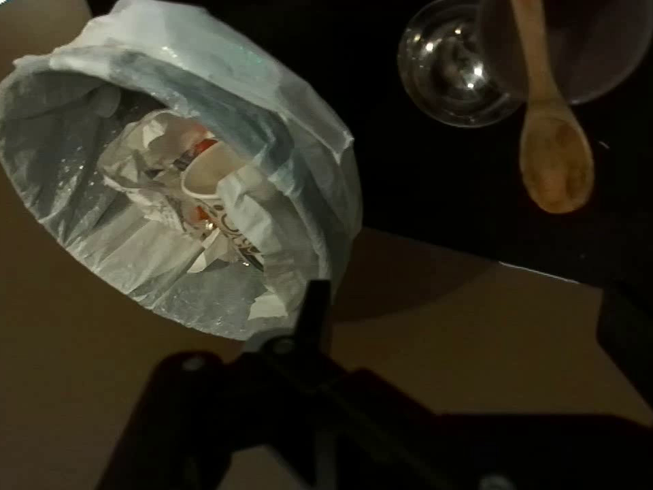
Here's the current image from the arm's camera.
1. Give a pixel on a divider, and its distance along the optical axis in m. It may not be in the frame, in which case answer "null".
null
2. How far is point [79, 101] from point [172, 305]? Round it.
About 0.20 m
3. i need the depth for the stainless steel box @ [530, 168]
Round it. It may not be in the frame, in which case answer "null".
null
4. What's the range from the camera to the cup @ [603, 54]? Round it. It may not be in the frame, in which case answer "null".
About 0.31 m
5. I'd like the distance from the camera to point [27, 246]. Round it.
About 0.66 m
